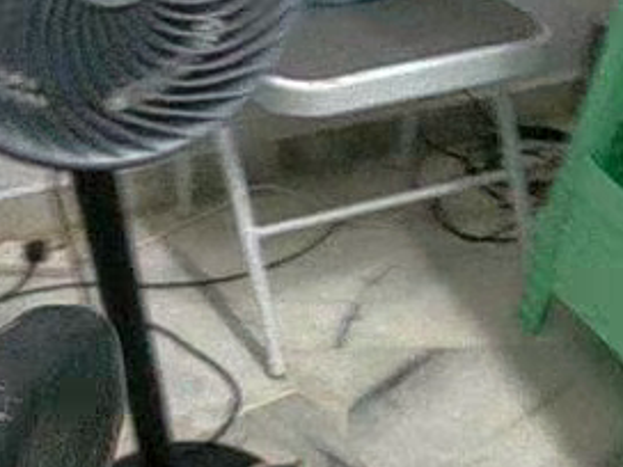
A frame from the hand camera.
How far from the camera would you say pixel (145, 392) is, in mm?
Approximately 815 mm

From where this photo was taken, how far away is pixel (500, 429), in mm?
Approximately 1090 mm

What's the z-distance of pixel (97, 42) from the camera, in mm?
Approximately 539 mm

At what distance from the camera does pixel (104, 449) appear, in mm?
Approximately 96 mm

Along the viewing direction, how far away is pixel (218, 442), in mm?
Approximately 1062 mm

